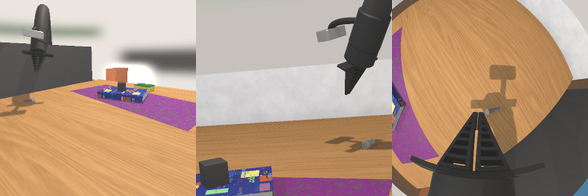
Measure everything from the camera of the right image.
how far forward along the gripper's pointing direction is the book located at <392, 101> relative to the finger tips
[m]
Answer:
The book located at <392, 101>: 0.052 metres.
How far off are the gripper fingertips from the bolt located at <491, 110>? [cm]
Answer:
The fingertips are 12.5 centimetres from the bolt located at <491, 110>.
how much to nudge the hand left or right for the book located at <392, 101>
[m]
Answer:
For the book located at <392, 101>: 0.304 metres left.
